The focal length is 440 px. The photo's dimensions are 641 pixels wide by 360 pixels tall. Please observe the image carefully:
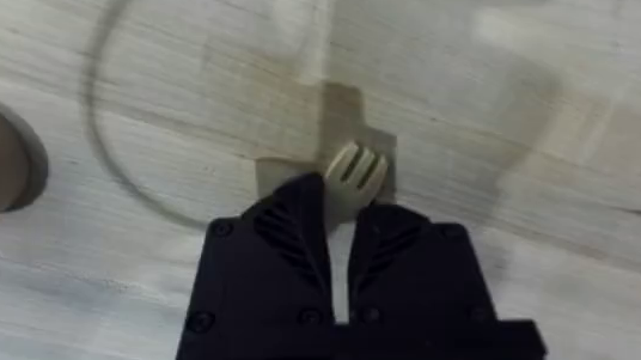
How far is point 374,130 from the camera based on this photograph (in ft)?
0.63

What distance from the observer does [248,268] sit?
0.15m

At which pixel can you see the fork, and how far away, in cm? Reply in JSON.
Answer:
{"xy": [355, 171], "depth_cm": 20.2}

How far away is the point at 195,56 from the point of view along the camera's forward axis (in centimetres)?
17.7

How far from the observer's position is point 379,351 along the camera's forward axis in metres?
0.11

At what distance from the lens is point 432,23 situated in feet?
0.56

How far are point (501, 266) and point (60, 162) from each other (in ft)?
0.72

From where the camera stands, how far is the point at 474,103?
0.19 m

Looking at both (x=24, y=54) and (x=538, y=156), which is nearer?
(x=24, y=54)

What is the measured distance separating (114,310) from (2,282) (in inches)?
2.17

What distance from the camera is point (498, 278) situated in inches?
9.21

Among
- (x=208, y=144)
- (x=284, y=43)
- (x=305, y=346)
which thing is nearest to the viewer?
(x=305, y=346)

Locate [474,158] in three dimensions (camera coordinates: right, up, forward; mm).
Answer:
(71, 10, 200)

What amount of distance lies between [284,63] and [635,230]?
0.20 meters

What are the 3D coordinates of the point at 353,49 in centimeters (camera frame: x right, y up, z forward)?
(1.3, 5.3, 17.6)

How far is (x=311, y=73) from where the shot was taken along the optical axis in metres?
0.18

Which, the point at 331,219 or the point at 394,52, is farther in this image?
the point at 331,219

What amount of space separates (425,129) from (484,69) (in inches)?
1.39
